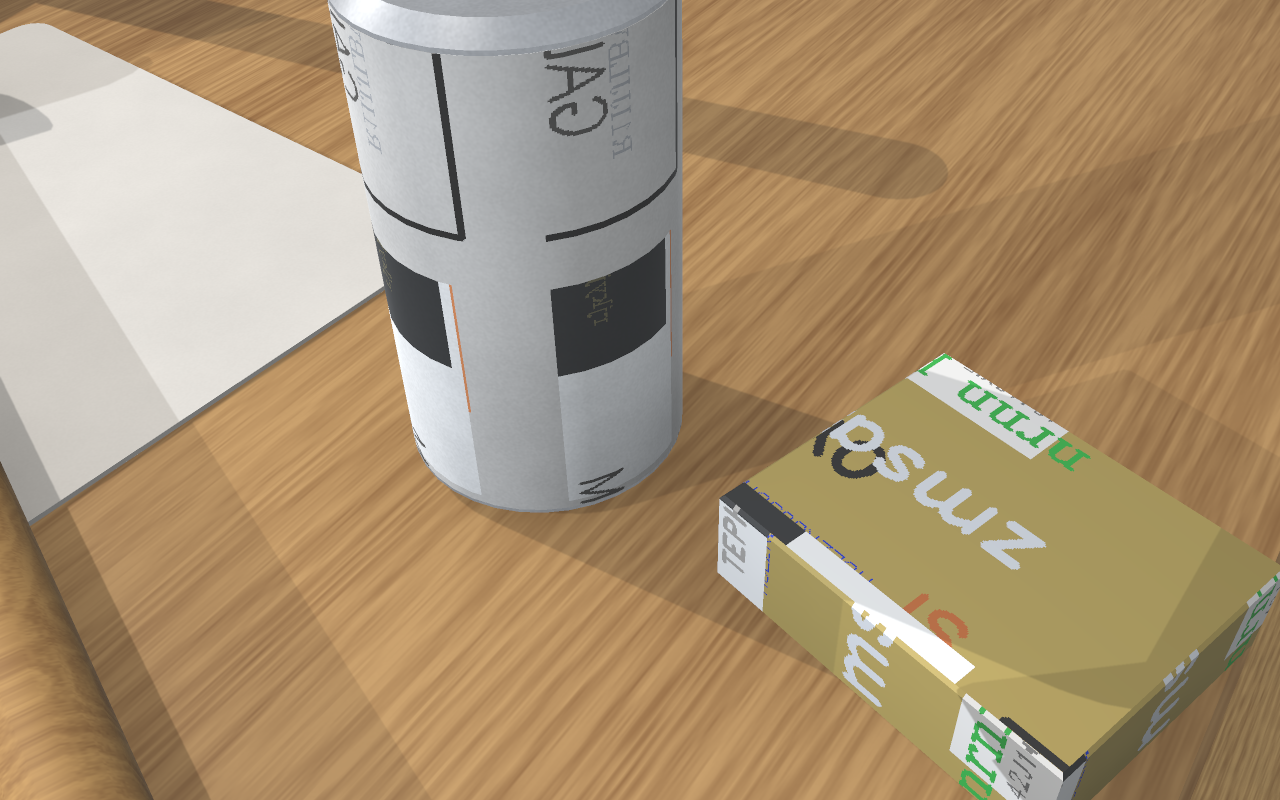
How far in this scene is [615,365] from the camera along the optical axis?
268 millimetres

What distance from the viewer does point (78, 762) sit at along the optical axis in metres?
0.221

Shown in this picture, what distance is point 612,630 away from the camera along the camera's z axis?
0.889ft

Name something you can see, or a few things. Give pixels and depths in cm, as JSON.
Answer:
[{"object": "box", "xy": [994, 584], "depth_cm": 24.5}]

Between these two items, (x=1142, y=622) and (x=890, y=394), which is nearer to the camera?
(x=1142, y=622)

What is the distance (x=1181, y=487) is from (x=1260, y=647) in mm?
1034

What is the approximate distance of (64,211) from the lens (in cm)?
39.1

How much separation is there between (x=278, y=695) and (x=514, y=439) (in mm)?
71

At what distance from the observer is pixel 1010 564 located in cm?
24.9

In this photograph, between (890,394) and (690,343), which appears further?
(690,343)

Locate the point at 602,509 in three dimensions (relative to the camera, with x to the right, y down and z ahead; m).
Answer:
(-0.009, 0.025, 0.297)

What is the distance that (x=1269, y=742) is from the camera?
112.6 centimetres

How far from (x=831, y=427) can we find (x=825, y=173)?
14.4 cm

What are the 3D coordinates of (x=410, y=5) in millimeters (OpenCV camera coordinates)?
(-39, -67, 218)

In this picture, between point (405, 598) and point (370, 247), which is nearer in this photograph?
point (405, 598)

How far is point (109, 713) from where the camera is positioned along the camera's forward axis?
238mm

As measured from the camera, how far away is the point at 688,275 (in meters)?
0.362

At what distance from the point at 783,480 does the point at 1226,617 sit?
8.8 centimetres
